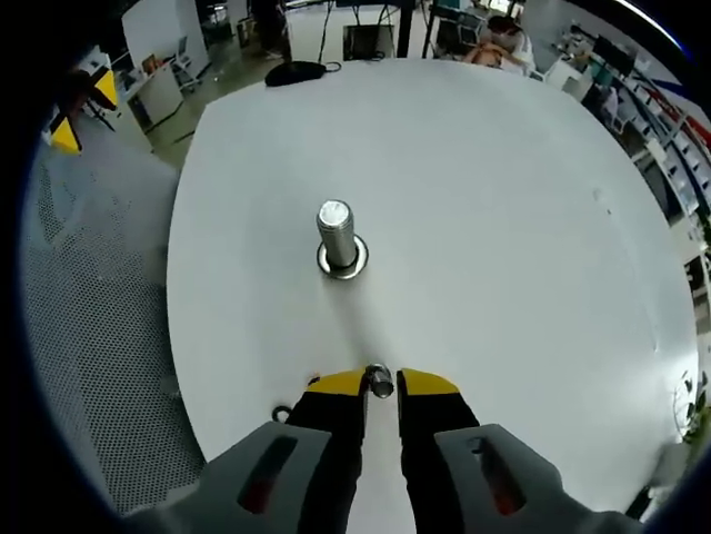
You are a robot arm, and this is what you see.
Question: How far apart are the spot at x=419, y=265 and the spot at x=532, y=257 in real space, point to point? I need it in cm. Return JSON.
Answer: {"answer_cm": 12.1}

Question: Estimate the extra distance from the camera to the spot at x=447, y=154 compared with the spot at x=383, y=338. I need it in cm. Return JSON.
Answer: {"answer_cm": 7.6}

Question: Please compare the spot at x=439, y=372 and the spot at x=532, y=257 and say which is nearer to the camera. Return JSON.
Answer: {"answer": "spot at x=439, y=372"}

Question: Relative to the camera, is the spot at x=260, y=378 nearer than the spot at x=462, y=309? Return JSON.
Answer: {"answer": true}

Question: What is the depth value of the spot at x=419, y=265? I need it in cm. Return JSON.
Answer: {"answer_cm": 18.6}

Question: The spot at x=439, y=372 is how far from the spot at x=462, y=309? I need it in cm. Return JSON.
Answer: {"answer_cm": 5.2}

